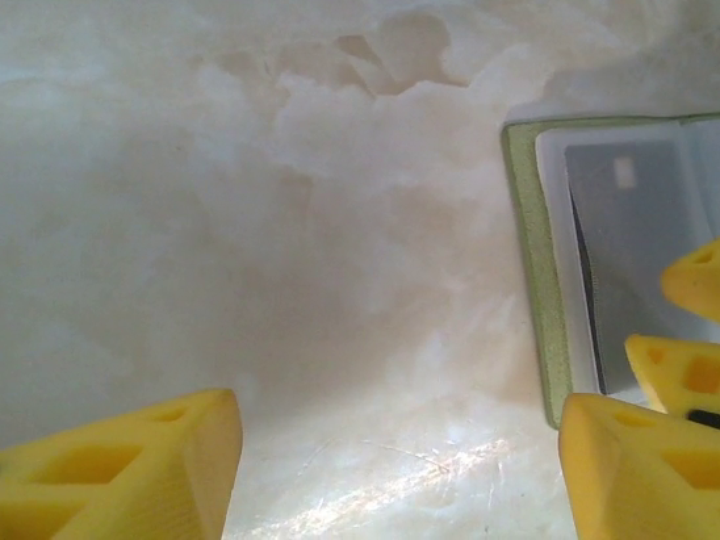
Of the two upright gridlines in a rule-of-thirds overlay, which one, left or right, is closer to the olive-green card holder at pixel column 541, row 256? right
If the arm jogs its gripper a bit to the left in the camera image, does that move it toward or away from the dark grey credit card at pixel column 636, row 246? away from
